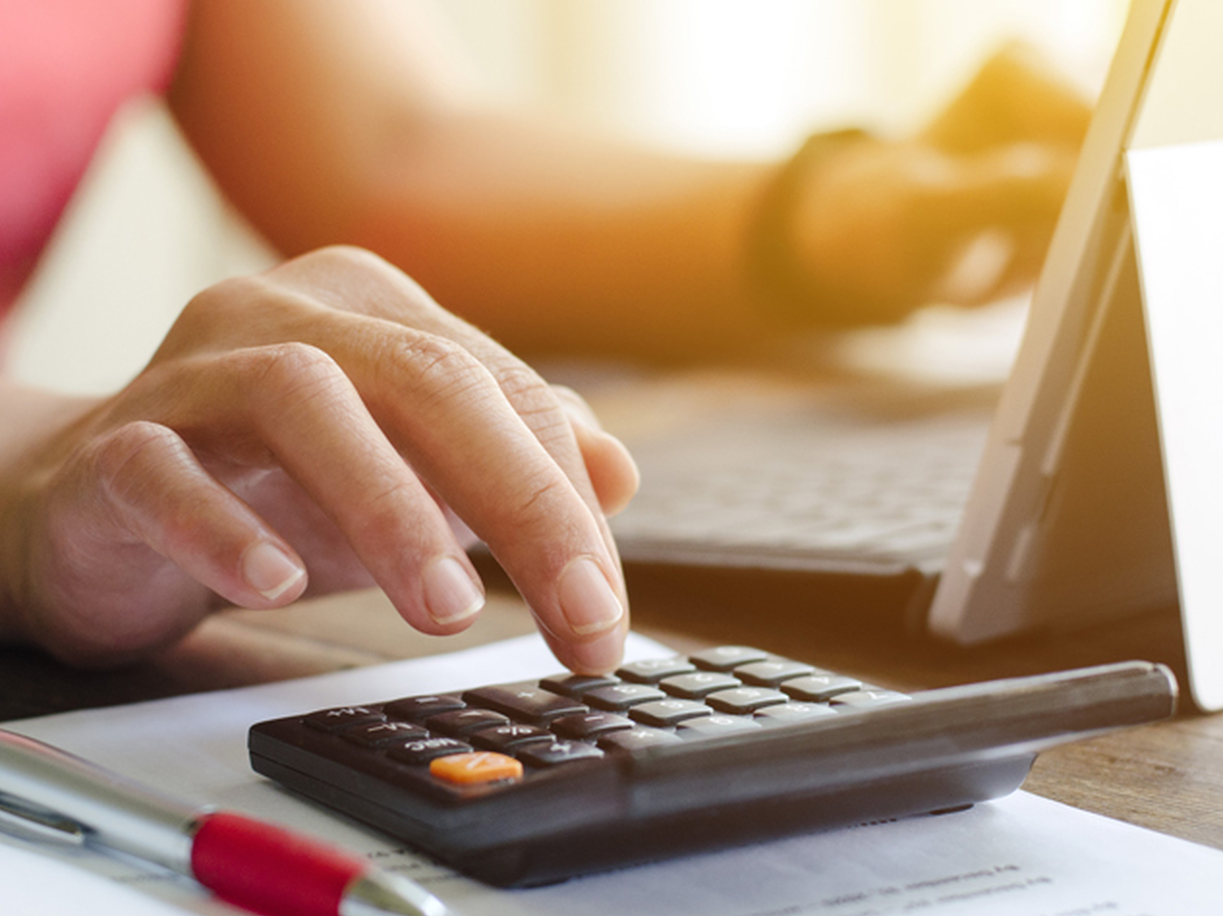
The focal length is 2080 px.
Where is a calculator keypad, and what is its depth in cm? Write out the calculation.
Position in the image: (592, 714)
Edge pixels: (308, 723), (905, 698)
Span in pixels = sqrt((905 - 308)**2 + (723 - 698)**2) = 598 px
Actual span ~ 9.3 cm
Distance = focal length * actual span / span in pixels = 2080 * 9.3 / 598 = 32.3 cm
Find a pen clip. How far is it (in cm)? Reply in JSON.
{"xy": [4, 810], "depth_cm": 31.2}
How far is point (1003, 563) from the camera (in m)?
0.420
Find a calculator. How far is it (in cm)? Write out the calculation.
Position in the image: (684, 754)
Edge pixels: (259, 770), (1177, 700)
Span in pixels = sqrt((1177 - 259)**2 + (770 - 700)**2) = 921 px
Actual span ~ 13.2 cm
Distance = focal length * actual span / span in pixels = 2080 * 13.2 / 921 = 29.8 cm
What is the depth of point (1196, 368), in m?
0.374
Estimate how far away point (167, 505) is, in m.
0.370
